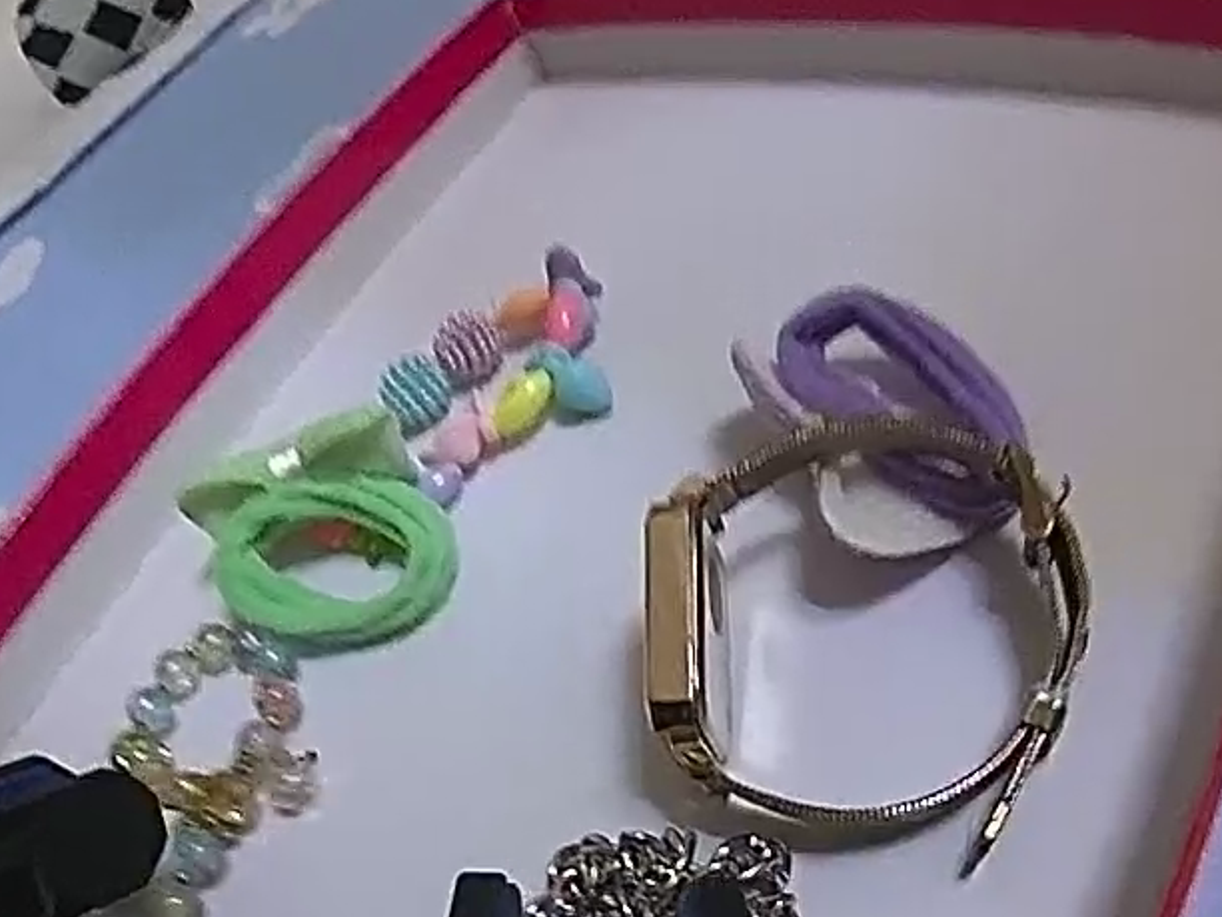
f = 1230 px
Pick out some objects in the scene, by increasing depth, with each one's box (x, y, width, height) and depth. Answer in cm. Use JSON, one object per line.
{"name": "gold wristwatch", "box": [641, 416, 449, 461], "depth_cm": 15.4}
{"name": "purple hair tie", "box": [775, 286, 249, 243], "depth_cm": 18.3}
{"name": "green hair tie", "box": [204, 475, 253, 176], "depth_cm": 21.2}
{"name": "colorful bead bracelet", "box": [377, 246, 236, 261], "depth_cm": 23.5}

